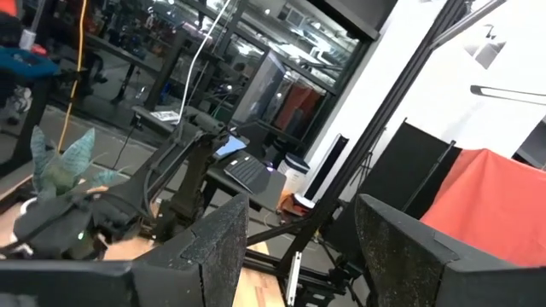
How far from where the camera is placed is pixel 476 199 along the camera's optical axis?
228.8 cm

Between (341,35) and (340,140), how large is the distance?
5.073 feet

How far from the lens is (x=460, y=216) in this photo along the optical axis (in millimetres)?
2331

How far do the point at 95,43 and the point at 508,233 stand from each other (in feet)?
14.553

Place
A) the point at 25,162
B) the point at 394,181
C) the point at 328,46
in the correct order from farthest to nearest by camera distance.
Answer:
1. the point at 328,46
2. the point at 394,181
3. the point at 25,162

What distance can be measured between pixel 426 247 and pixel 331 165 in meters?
3.483

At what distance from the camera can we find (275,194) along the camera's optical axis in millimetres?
1454

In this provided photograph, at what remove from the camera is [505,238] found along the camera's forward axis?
6.536ft

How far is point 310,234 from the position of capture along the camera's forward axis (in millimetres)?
871

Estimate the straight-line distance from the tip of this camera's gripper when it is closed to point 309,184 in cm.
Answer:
351.9

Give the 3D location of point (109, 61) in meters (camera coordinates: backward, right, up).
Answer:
(-3.329, -2.017, 1.153)

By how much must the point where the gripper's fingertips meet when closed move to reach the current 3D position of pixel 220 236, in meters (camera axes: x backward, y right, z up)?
(0.039, -0.024, -0.001)

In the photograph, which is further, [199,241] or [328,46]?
[328,46]

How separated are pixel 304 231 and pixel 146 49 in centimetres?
338.7

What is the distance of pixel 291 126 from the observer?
13.702 ft

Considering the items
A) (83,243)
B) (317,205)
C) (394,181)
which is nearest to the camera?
(83,243)

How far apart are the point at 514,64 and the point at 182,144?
362.9 cm

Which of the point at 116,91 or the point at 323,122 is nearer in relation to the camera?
the point at 116,91

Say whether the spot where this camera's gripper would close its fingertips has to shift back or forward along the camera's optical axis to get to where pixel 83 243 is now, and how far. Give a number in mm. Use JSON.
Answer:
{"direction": "forward", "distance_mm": 224}

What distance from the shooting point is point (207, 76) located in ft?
10.820

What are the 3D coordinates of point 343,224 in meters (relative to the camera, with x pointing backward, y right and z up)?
(-3.468, 0.853, -0.857)

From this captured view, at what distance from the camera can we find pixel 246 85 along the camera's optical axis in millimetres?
1053

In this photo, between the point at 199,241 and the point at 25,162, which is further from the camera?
the point at 25,162

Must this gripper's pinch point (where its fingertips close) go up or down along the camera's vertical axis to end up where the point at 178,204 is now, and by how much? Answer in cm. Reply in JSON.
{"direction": "down", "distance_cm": 10.9}

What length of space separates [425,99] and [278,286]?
10.320 ft

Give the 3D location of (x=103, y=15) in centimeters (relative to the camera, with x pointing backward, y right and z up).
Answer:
(-314.4, -197.8, 162.2)

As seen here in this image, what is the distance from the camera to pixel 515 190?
2071 mm
